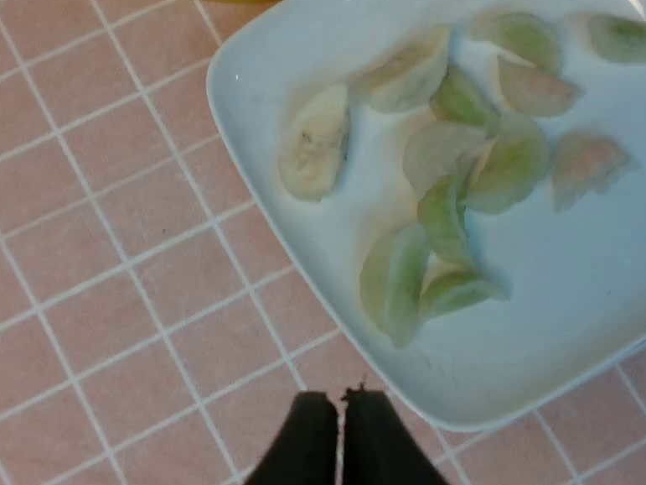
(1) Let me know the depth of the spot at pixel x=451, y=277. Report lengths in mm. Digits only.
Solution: 361
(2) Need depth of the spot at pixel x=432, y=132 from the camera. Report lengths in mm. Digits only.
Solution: 372
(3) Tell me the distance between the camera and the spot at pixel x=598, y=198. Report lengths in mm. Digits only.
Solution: 387
